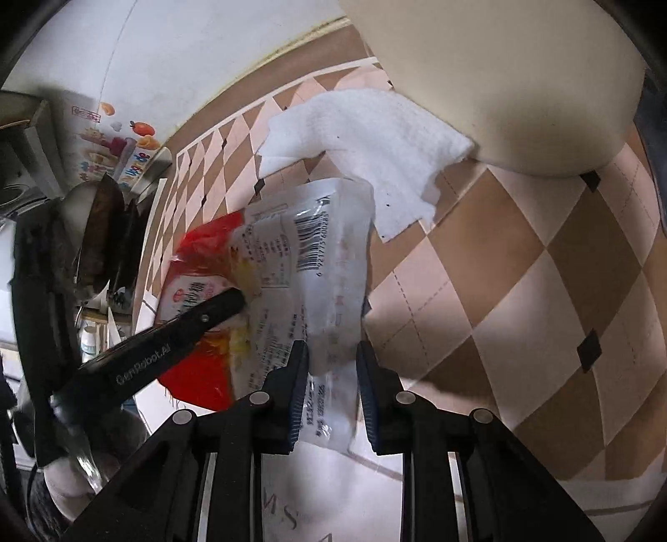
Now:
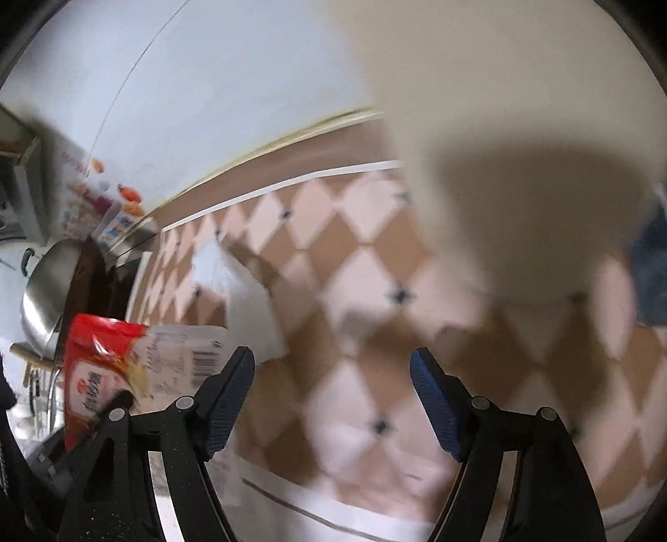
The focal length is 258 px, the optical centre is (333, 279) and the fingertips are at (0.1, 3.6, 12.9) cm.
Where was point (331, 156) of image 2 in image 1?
[324, 56]
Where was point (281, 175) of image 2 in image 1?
[279, 82]
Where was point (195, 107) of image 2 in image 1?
[193, 35]
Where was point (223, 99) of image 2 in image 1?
[217, 23]
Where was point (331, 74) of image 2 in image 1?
out of view
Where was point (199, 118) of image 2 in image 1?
[197, 44]
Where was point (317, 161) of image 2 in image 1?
[312, 63]
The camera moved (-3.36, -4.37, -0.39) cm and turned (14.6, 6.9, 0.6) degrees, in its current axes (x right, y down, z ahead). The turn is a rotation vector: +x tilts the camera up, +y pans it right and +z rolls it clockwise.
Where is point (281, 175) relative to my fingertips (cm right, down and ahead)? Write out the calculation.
In image 1: (279, 82)
Lens distortion: too large to triangulate
Depth ~ 26.8 cm
Right of the camera ~ -5.8 cm
Down from the camera ~ -11.6 cm
From the fingertips = (right, down, depth) - fingertips = (-5.8, -11.6, 26.8) - (0.1, 3.6, 12.9) = (-5.9, -15.2, 13.9) cm
Between the fingers? no
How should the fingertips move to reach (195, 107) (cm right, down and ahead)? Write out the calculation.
In image 1: (193, 35)
Lens distortion: too large to triangulate
Depth ~ 19.7 cm
Right of the camera ~ -14.4 cm
Down from the camera ~ -18.0 cm
From the fingertips = (right, down, depth) - fingertips = (-14.4, -18.0, 19.7) - (0.1, 3.6, 12.9) = (-14.5, -21.6, 6.8) cm
Between the fingers? no
